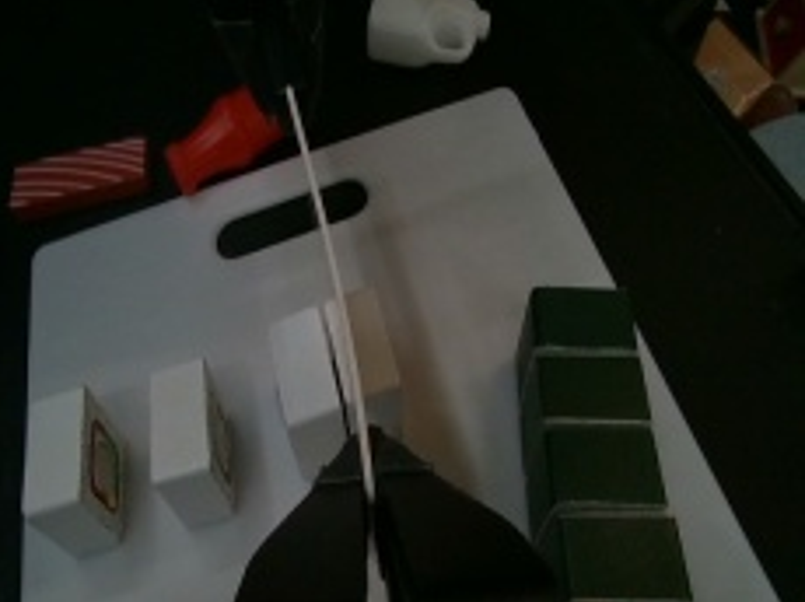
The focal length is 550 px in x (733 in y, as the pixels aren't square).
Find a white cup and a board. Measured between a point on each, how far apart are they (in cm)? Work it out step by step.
White cup: at (428, 19), depth: about 30.3 cm
Board: at (523, 201), depth: about 27.2 cm
Gap in the image plane: about 9.3 cm
Depth gap = 30.3 - 27.2 = 3.1 cm
Total distance = sqrt(gap in the image plane^2 + depth gap^2) = sqrt(9.3^2 + 3.1^2) = 9.8 cm
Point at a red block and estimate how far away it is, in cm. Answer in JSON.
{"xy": [222, 145], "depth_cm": 28.3}
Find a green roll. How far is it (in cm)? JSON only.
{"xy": [593, 446], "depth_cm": 18.0}
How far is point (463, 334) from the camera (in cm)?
24.5
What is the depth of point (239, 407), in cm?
24.0
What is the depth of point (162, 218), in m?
0.29
